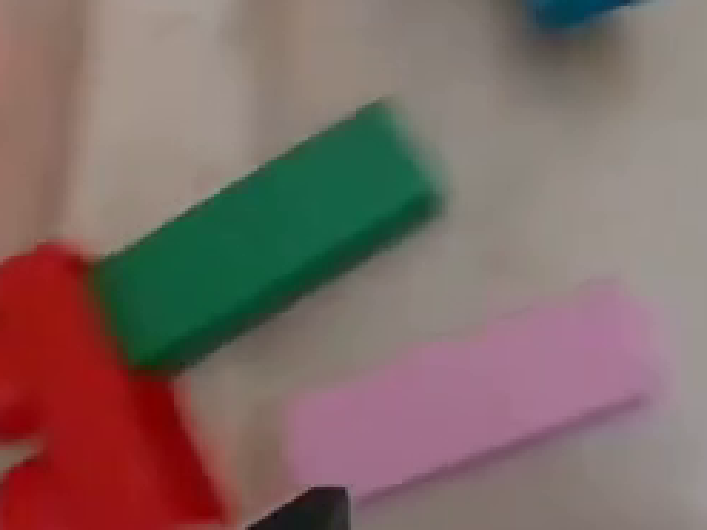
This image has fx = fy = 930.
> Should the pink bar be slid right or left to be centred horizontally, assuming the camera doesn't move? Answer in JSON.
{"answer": "left"}
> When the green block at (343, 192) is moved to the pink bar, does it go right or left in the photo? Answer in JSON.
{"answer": "right"}
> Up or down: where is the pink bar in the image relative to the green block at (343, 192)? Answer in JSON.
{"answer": "down"}
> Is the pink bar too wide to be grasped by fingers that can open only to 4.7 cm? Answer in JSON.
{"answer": false}
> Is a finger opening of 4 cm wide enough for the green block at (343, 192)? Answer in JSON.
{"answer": true}
